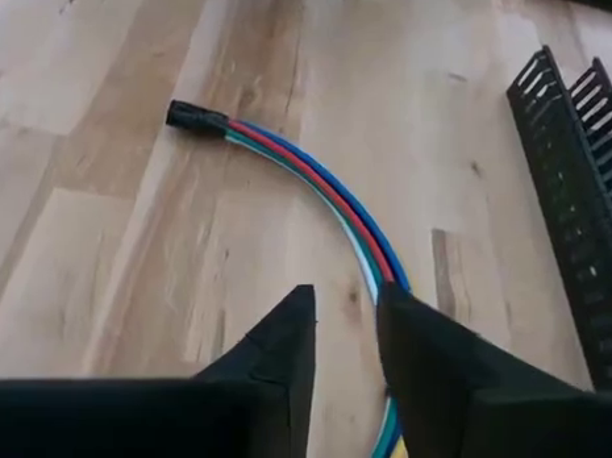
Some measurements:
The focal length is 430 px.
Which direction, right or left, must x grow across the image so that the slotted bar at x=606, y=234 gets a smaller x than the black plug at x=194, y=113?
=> Left
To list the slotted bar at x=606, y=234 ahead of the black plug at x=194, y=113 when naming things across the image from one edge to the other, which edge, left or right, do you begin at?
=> Right
